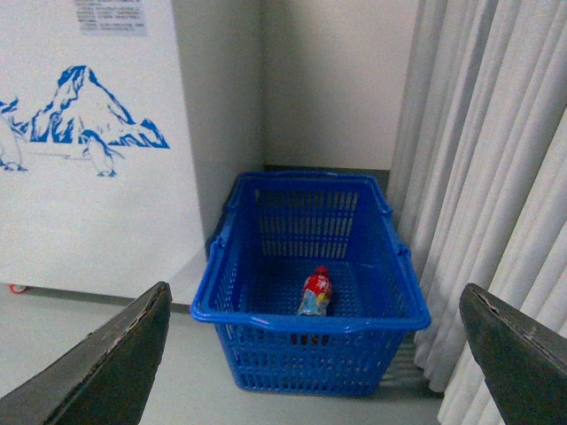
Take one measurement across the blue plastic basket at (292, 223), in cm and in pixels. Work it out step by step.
True size ≈ 32.9 cm
Edges: (204, 277), (418, 288)
Apparent size = √((418 - 204)² + (288 - 277)²) = 214 px
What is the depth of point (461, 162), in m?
0.543
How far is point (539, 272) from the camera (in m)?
0.372
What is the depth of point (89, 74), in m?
0.487
